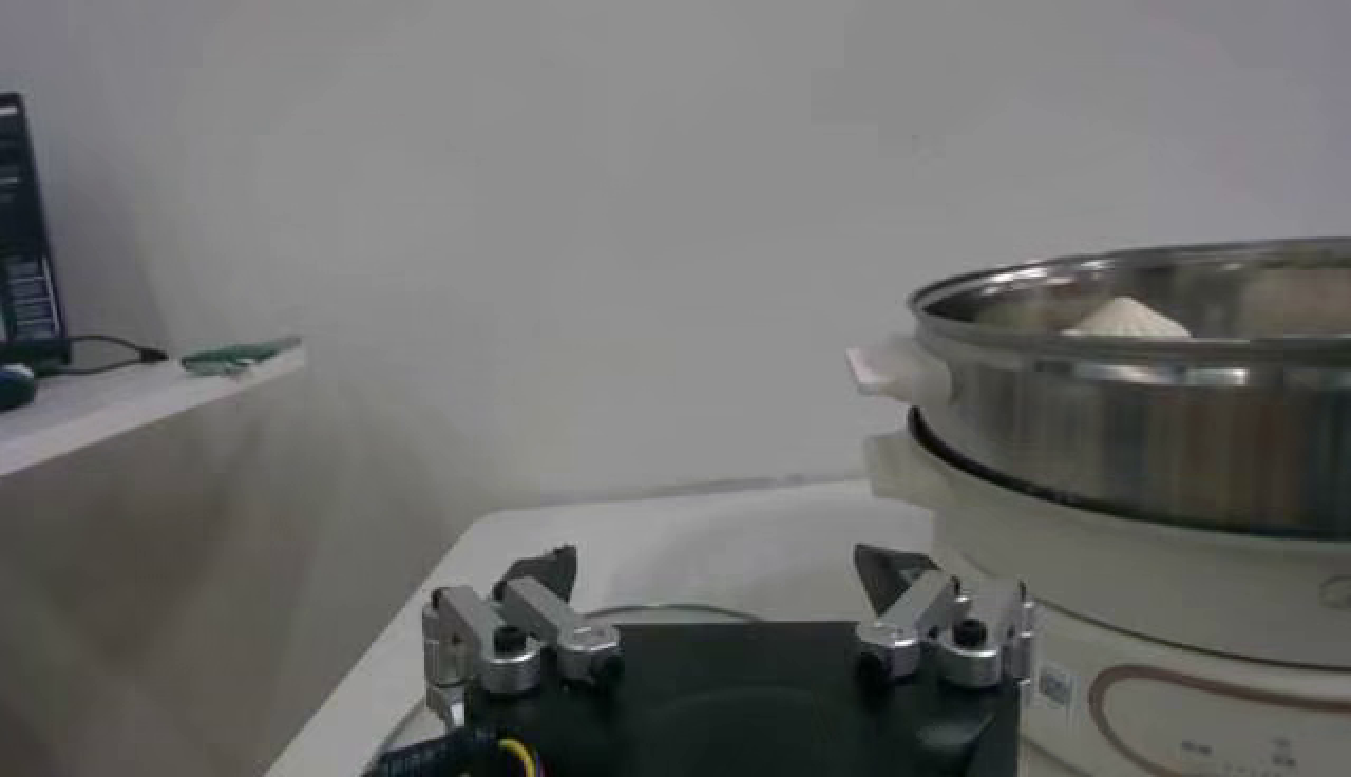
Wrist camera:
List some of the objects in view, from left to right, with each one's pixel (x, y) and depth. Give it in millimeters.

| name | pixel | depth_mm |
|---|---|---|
| black computer mouse | [17, 385] | 500 |
| black monitor | [32, 324] | 655 |
| white electric steamer pot | [1155, 442] | 258 |
| stainless steel steamer basket | [1242, 425] | 241 |

